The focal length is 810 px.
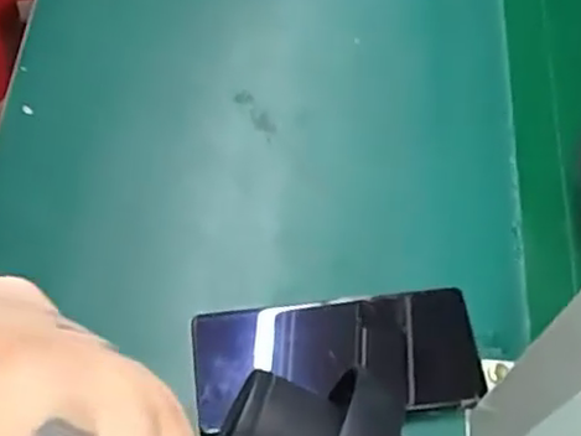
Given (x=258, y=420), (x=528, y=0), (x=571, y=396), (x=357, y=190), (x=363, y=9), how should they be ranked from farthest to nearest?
1. (x=528, y=0)
2. (x=363, y=9)
3. (x=357, y=190)
4. (x=258, y=420)
5. (x=571, y=396)

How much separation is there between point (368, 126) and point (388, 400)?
0.26m

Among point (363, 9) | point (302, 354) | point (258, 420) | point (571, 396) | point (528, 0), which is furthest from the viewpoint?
point (528, 0)

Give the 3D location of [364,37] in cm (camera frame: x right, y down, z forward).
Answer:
(5.6, -13.7, 62.1)

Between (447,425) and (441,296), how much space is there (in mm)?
75

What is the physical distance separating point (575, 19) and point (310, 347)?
0.48m

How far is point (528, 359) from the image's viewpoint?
363 mm

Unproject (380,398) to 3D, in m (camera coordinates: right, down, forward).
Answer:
(0.042, 0.084, 0.379)

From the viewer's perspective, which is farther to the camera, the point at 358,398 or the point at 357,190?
the point at 357,190

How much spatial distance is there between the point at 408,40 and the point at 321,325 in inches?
10.92

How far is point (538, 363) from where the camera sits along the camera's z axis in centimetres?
35.1

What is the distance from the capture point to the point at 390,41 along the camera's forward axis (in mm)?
637

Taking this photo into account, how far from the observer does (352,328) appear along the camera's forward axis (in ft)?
1.56

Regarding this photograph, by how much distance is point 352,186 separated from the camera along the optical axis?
567 millimetres

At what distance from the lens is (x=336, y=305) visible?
0.48 meters

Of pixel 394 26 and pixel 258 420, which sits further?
pixel 394 26

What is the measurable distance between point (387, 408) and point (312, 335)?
0.10m

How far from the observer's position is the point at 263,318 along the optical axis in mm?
474

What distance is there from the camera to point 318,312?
47.9 cm

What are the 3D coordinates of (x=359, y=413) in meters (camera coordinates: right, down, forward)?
(0.032, 0.090, 0.376)

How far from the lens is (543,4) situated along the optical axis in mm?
774

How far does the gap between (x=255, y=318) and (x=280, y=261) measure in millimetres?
49

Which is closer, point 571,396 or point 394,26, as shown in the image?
point 571,396
